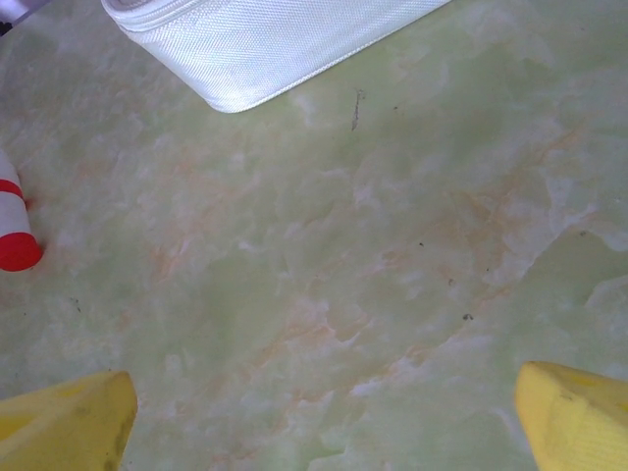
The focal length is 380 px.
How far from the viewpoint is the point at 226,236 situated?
0.812 ft

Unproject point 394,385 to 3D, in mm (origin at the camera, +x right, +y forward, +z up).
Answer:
(38, 184, -72)

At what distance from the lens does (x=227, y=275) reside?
0.786 feet

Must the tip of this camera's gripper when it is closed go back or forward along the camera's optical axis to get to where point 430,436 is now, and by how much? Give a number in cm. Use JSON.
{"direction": "forward", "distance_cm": 7.9}

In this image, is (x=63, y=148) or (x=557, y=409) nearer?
(x=557, y=409)

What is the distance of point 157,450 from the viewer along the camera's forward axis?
229 mm

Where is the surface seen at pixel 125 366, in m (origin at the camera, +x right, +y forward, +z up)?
(-0.129, 0.255, -0.088)

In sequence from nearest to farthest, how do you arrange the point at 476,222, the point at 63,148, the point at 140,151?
the point at 476,222
the point at 140,151
the point at 63,148

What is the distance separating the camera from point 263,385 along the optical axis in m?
0.212

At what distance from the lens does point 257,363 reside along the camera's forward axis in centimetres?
21.6

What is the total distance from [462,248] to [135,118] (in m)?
0.277

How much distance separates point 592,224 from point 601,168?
0.027m

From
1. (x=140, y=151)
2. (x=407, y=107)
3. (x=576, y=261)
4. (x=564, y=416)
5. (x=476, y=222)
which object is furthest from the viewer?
(x=140, y=151)

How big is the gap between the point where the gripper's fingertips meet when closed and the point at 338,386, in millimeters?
110

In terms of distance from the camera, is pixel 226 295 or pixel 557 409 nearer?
pixel 557 409

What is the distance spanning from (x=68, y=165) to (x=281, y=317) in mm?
260

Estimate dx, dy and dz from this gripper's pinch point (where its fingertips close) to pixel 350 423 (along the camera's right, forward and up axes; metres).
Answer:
(0.015, 0.095, -0.056)

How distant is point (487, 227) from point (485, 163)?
3.3 cm

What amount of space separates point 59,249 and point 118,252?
0.072 m

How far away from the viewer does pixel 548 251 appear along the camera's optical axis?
0.562ft

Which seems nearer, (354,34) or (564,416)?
(564,416)

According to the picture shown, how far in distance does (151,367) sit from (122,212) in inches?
4.81

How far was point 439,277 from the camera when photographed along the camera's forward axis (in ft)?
0.616

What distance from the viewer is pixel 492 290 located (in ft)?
0.580

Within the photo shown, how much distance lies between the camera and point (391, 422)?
18.1 centimetres

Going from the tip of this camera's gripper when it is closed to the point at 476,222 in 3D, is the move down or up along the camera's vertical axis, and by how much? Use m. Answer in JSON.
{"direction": "up", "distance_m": 0.043}

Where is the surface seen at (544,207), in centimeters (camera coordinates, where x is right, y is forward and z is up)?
(10.6, 17.6, 1.3)
